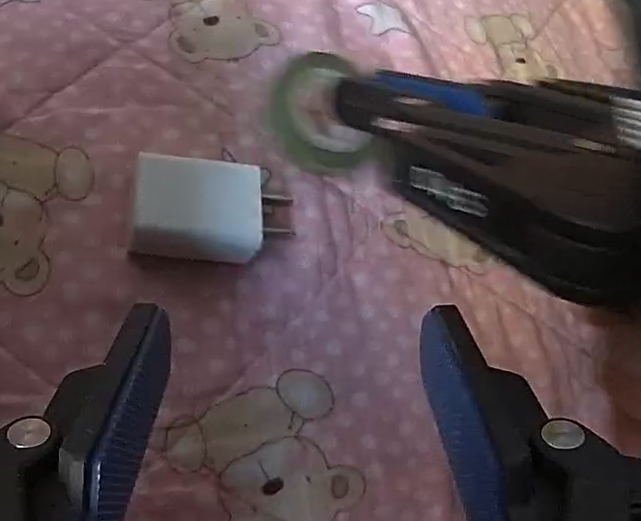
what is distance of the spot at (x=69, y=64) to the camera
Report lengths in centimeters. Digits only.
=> 20.6
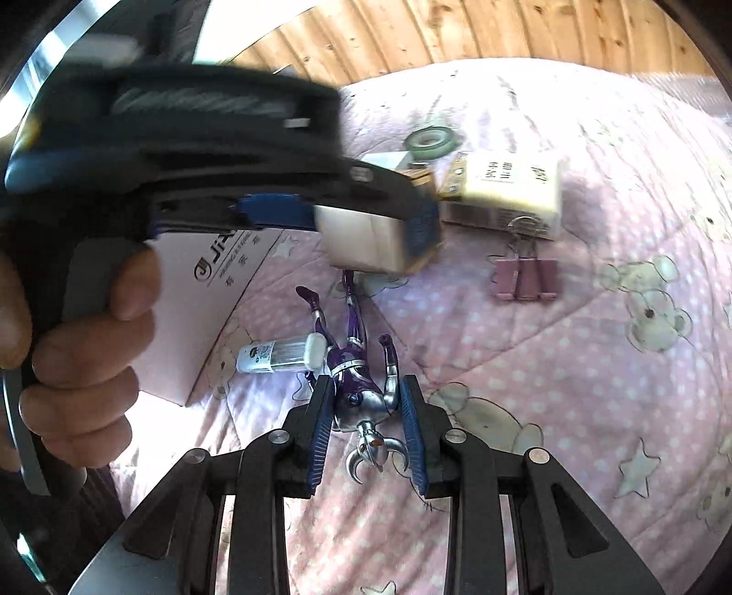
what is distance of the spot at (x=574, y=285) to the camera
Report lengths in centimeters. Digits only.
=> 11.6
